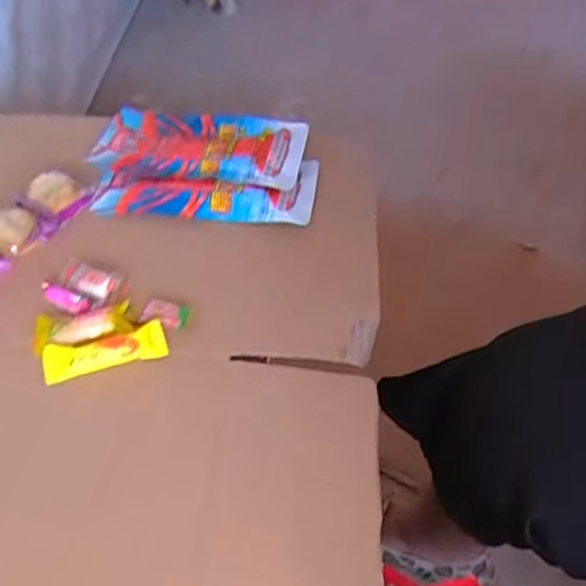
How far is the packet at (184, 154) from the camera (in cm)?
56.4
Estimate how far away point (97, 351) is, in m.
0.419
